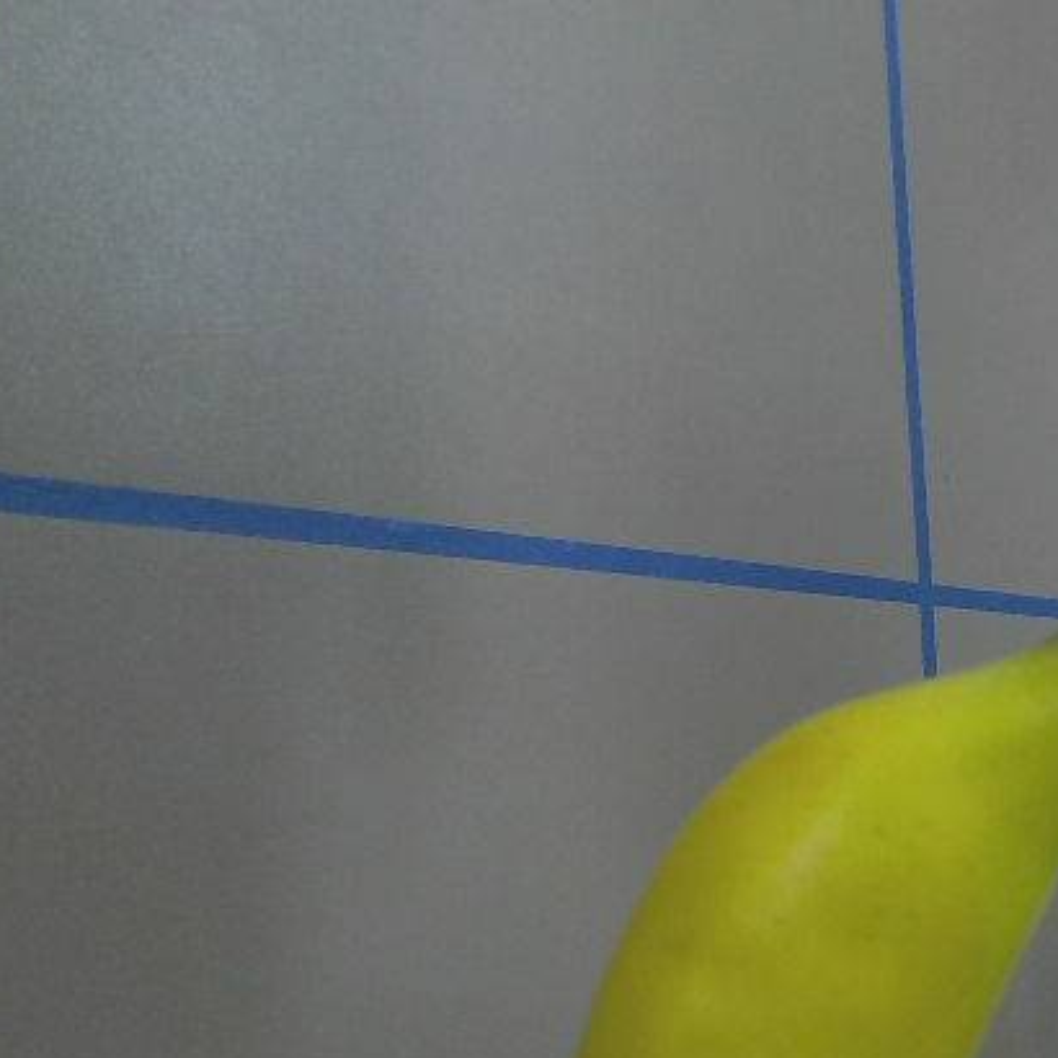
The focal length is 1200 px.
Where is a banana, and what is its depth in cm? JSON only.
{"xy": [829, 930], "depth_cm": 11.7}
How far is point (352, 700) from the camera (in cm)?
35.6
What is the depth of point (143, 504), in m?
0.324
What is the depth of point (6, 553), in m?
0.301
